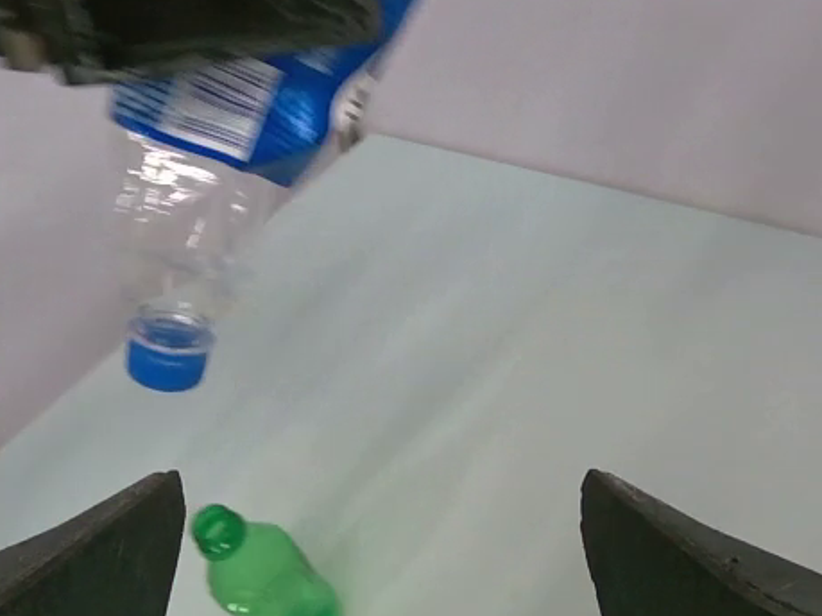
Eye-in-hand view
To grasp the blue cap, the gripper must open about 2.8 cm.
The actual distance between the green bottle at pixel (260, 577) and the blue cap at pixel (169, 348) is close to 21.7 cm.
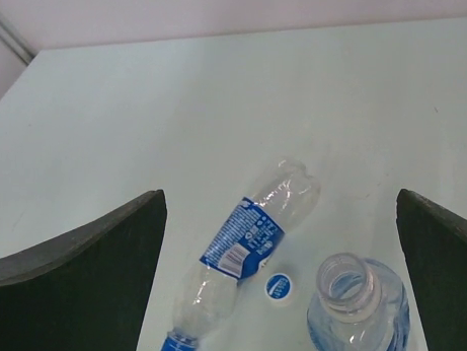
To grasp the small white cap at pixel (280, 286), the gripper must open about 2.8 cm.
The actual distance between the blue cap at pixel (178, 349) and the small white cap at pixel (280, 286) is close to 11.2 cm.
